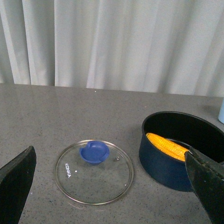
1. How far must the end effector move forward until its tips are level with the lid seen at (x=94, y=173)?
about 7.8 in
